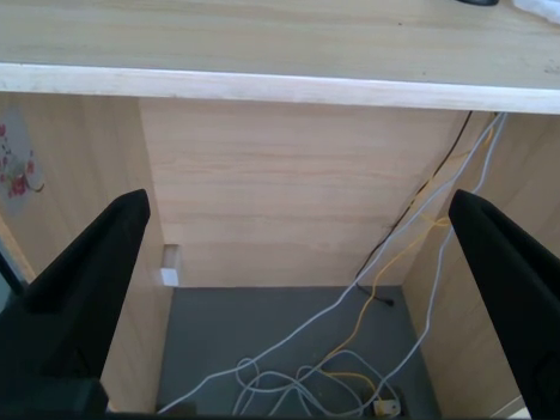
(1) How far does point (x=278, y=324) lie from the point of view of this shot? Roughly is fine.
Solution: About 115 centimetres
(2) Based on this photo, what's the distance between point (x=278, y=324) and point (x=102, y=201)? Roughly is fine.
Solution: About 74 centimetres
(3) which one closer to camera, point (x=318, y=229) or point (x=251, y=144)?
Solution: Point (x=251, y=144)
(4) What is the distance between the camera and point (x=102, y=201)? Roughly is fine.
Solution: About 54 centimetres
